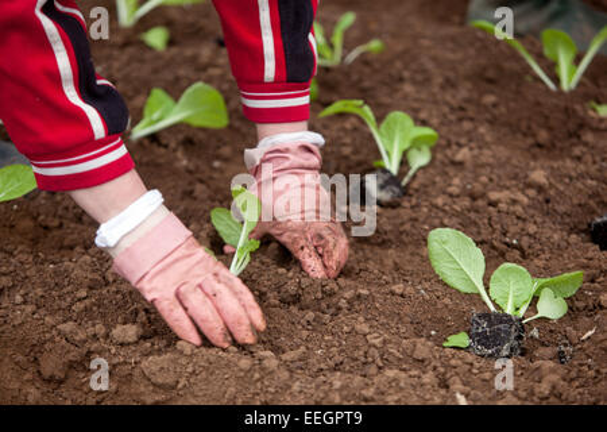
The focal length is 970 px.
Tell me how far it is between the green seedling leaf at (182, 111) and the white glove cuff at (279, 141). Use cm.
24.1 cm
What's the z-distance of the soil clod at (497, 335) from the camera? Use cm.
95.8 cm
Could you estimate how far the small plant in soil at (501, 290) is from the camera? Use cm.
100.4 cm
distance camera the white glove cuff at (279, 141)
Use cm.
112.0 cm
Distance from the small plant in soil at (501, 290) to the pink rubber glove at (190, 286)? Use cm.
31.8 cm
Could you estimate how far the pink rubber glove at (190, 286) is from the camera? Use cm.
97.3 cm
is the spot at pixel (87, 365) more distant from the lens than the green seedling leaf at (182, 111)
No
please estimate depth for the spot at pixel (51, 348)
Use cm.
96.5 cm
